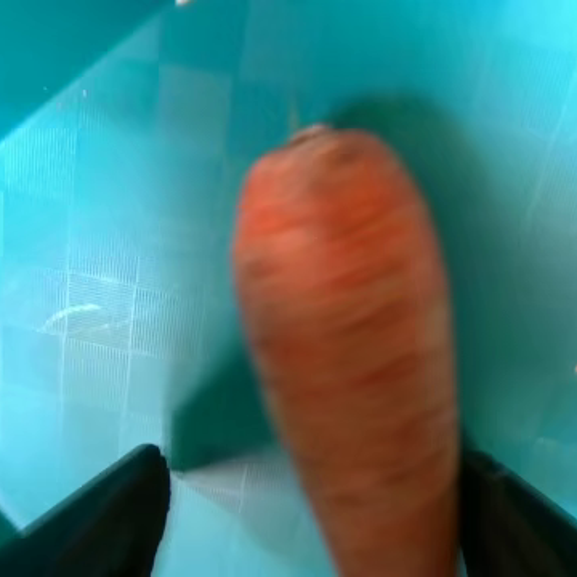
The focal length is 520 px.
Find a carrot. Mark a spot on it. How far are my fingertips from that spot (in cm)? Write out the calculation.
Where the fingertips would meet: pixel (308, 474), depth ≈ 9.5 cm
Carrot: pixel (338, 270), depth ≈ 7.4 cm
Forward = object depth - fingertip depth = 7.4 - 9.5 = -2.1 cm
Right of the fingertips ≈ 0.4 cm
Down from the fingertips ≈ -3.7 cm
Straight-line distance = √(forward² + right² + down²) = √((-2.1)² + 0.4² + (-3.7)²) = 4.3 cm
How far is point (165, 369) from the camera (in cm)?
9.5
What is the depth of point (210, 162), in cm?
8.3
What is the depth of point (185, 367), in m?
0.094
